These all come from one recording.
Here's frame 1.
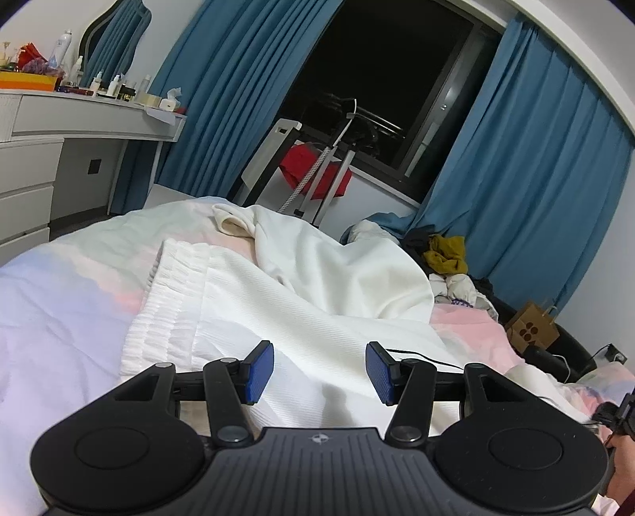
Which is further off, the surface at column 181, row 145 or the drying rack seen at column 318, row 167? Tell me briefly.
The more distant is the surface at column 181, row 145.
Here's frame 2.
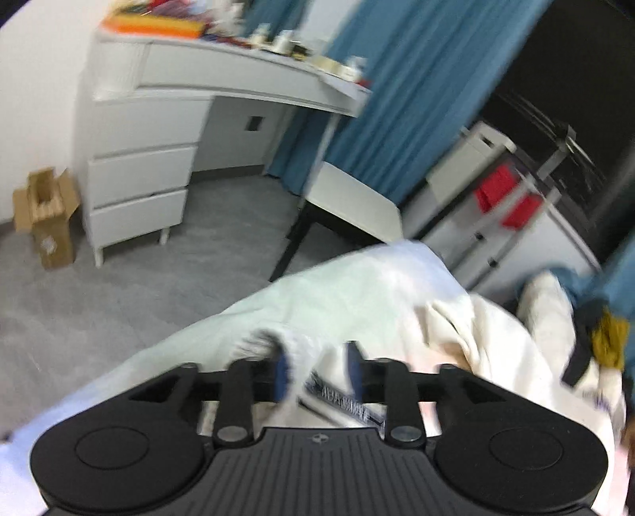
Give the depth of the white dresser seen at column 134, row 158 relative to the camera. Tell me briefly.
0.74 m or so.
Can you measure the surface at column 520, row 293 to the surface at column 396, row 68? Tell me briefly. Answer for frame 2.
Straight line: 1.30 m.
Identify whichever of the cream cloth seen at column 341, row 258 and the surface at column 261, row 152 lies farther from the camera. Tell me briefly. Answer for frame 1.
I'd go with the surface at column 261, row 152.
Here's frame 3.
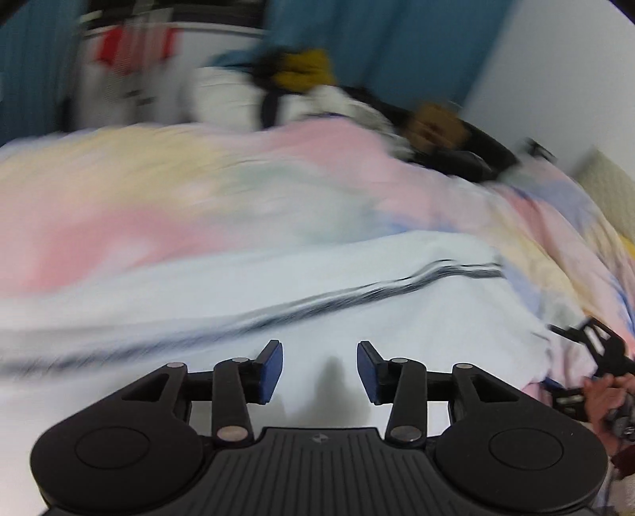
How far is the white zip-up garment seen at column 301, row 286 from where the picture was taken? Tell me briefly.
That's 0.25 m.
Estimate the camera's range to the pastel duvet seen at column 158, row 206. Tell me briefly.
Approximately 0.33 m.
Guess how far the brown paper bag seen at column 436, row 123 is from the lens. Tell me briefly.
The camera is 1.50 m from the brown paper bag seen at column 436, row 123.
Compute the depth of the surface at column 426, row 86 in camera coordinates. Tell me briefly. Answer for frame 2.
Depth: 1.21 m.
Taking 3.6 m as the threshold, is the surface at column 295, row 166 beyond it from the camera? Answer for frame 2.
no
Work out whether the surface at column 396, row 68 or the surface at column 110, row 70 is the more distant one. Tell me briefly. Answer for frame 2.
Farther: the surface at column 396, row 68
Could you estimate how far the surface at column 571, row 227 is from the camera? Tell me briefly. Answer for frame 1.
1.57 m.
